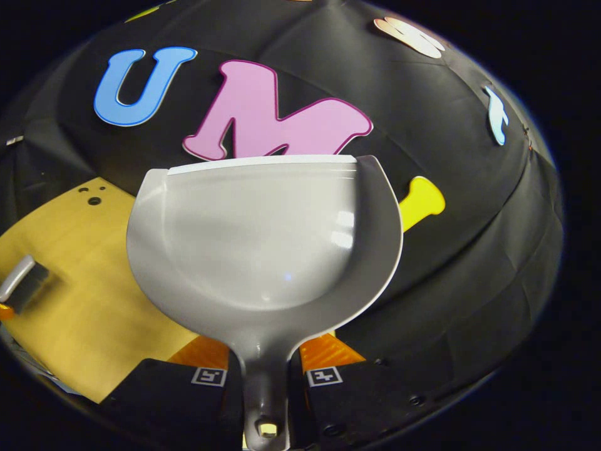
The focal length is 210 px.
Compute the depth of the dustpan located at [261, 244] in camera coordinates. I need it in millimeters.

In this image, the depth of the dustpan located at [261, 244] is roughly 146 mm.

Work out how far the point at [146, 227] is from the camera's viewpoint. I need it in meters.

Seen from the camera, the point at [146, 227] lies at a depth of 0.122 m.

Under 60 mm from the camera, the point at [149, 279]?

No

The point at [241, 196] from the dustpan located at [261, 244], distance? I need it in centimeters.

Measured in 3D, the distance from the point at [241, 196] to the dustpan located at [261, 244] is 4.6 cm.

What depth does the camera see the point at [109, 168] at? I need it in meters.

From where the picture was taken, the point at [109, 168] is about 0.483 m away.

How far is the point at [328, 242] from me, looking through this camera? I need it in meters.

Looking through the camera, the point at [328, 242] is about 0.153 m away.

